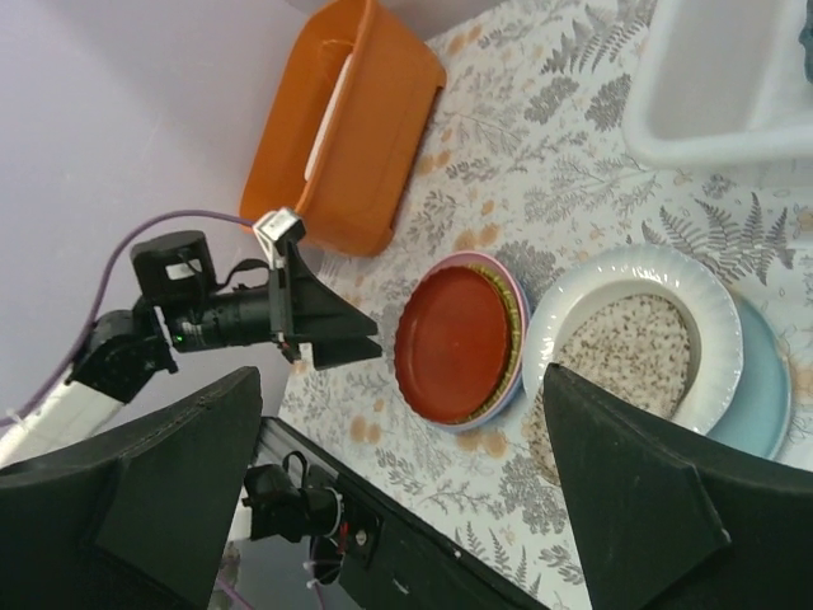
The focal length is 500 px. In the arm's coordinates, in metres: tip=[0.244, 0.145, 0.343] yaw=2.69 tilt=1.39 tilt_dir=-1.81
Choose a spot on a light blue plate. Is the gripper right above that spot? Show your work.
Light blue plate: at (752, 426)
Where the gripper would land: (763, 465)
Gap right in the image ~ 0.002 m
Gap up in the image ~ 0.025 m
Image right, in the arm's axes = (cos(yaw), sin(yaw)) = (cos(2.69), sin(2.69)) = (-0.900, 0.436)
Image up, in the arm's axes = (-sin(yaw), cos(yaw)) = (-0.436, -0.900)
Move = gap right * image right + gap up * image up = 0.002 * (-0.900, 0.436) + 0.025 * (-0.436, -0.900) = (-0.013, -0.022) m
Target = tip + move = (0.244, 0.145) + (-0.013, -0.022) = (0.231, 0.123) m
Distance to move = sqrt((-0.013)**2 + (-0.022)**2) = 0.026 m
Lined up (within 0.02 m)? 0.026 >= 0.02, so no
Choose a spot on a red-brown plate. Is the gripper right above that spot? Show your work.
Red-brown plate: at (452, 337)
Where the gripper would land: (763, 465)
Gap right in the image ~ -0.259 m
Gap up in the image ~ 0.162 m
Image right, in the arm's axes = (cos(yaw), sin(yaw)) = (cos(2.69), sin(2.69)) = (-0.900, 0.436)
Image up, in the arm's axes = (-sin(yaw), cos(yaw)) = (-0.436, -0.900)
Move = gap right * image right + gap up * image up = -0.259 * (-0.900, 0.436) + 0.162 * (-0.436, -0.900) = (0.162, -0.259) m
Target = tip + move = (0.244, 0.145) + (0.162, -0.259) = (0.406, -0.114) m
Distance to move = sqrt(0.162**2 + (-0.259)**2) = 0.305 m
Lined up (within 0.02 m)? 0.305 >= 0.02, so no
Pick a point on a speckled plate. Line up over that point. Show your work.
Speckled plate: at (623, 272)
Where the gripper would land: (763, 465)
Gap right in the image ~ -0.052 m
Gap up in the image ~ 0.158 m
Image right, in the arm's axes = (cos(yaw), sin(yaw)) = (cos(2.69), sin(2.69)) = (-0.900, 0.436)
Image up, in the arm's axes = (-sin(yaw), cos(yaw)) = (-0.436, -0.900)
Move = gap right * image right + gap up * image up = -0.052 * (-0.900, 0.436) + 0.158 * (-0.436, -0.900) = (-0.022, -0.165) m
Target = tip + move = (0.244, 0.145) + (-0.022, -0.165) = (0.222, -0.020) m
Distance to move = sqrt((-0.022)**2 + (-0.165)**2) = 0.166 m
Already lined up (within 0.02 m)? 0.166 >= 0.02, so no
